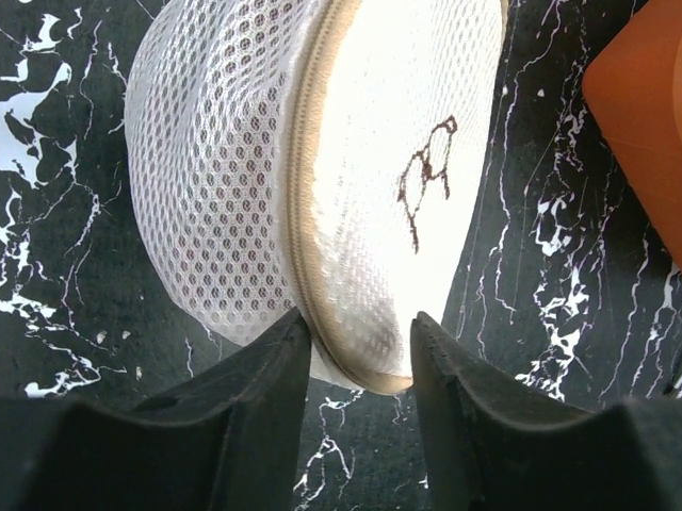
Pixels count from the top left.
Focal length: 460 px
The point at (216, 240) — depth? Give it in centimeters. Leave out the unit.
13.8

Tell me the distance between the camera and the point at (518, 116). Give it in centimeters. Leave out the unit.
28.1

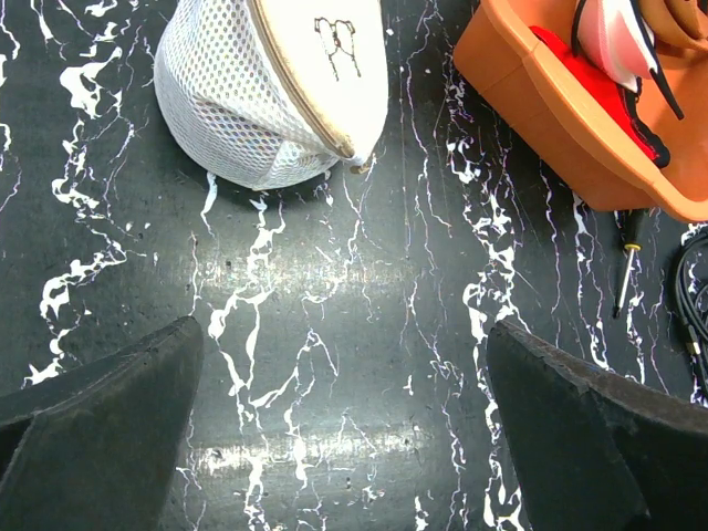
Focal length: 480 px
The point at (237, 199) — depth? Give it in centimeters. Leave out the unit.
36.3

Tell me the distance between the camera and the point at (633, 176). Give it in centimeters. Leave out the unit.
36.6

